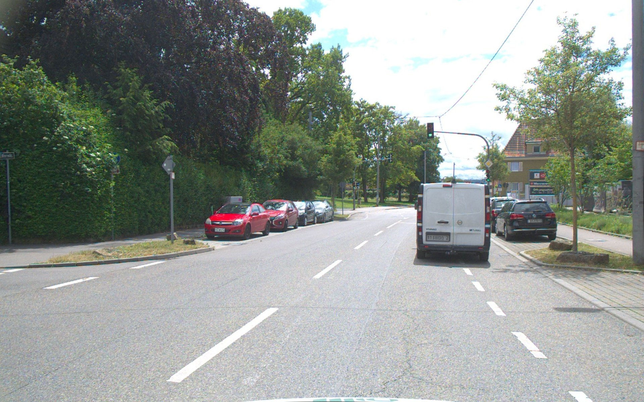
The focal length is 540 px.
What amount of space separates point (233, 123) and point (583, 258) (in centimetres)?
2224

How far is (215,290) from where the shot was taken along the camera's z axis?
9.13 m

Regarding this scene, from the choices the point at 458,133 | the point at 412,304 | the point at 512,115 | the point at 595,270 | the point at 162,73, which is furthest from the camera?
the point at 458,133

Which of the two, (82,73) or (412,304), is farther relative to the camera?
(82,73)

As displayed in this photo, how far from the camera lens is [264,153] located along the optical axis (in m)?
37.7

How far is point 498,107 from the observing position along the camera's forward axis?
558 inches

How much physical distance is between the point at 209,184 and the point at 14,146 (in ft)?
38.1

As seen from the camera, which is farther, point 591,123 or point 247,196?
point 247,196

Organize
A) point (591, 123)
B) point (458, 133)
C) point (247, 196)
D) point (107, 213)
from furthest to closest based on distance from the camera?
1. point (458, 133)
2. point (247, 196)
3. point (107, 213)
4. point (591, 123)

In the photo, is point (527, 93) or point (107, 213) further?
point (107, 213)

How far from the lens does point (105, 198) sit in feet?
63.4

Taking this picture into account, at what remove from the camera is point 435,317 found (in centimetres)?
732

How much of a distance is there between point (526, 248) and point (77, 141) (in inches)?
601

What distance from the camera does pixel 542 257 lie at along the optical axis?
1384cm

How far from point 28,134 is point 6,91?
5.06 feet

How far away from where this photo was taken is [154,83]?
22881 millimetres

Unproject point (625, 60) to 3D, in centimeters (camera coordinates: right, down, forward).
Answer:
(763, -335, 1386)

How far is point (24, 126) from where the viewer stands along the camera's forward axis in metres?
18.0

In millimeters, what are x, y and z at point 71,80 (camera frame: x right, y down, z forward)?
(-9697, -4232, 20562)

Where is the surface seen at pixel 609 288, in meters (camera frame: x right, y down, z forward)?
(4.97, 1.52, 9.53)

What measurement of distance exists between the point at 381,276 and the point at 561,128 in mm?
6828

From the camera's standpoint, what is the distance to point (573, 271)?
1166cm

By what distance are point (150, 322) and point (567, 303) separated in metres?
6.09
